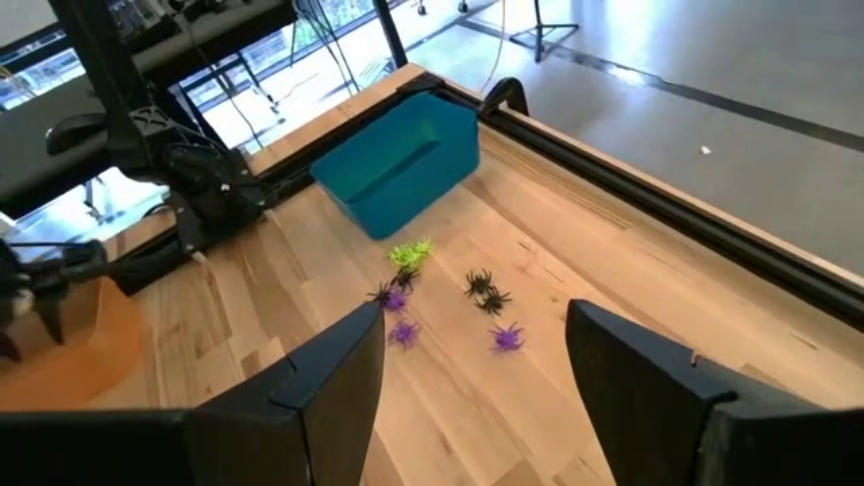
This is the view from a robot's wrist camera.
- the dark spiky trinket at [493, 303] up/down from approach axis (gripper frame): down by 140 mm
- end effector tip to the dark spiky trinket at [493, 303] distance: 303 mm
